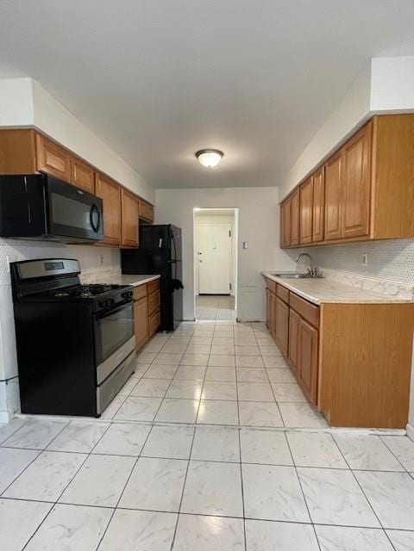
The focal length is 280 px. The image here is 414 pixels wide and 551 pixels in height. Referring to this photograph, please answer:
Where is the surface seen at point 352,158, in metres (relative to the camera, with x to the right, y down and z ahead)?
(1.04, -0.83, 2.02)

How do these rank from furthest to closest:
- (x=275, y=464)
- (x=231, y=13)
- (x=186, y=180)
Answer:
(x=186, y=180) → (x=275, y=464) → (x=231, y=13)

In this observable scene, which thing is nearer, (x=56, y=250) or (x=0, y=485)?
(x=0, y=485)

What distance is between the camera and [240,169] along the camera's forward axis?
3701 millimetres

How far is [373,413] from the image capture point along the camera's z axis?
1875 millimetres

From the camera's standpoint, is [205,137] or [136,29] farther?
[205,137]

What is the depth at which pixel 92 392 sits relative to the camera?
2.01 meters

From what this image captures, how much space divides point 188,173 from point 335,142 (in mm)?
2132

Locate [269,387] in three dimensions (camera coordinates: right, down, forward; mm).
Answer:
(549, 988, 2482)

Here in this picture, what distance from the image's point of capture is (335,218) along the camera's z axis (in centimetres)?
233

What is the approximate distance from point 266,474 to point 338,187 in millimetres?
2063

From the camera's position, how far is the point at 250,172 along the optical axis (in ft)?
12.7

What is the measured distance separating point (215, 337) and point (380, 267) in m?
2.37

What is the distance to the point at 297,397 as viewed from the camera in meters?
2.32

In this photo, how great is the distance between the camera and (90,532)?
3.97ft

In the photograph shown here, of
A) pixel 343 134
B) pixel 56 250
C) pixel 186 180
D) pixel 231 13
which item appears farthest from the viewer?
pixel 186 180

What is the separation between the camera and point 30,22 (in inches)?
54.1

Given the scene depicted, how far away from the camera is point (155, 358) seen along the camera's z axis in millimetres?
3180

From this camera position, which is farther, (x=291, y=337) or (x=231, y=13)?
(x=291, y=337)

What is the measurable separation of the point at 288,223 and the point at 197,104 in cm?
237

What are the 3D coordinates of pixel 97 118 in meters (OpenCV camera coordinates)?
(-0.89, -1.29, 2.31)

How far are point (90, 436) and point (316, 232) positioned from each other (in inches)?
100

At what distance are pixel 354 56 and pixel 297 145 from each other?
4.30 ft
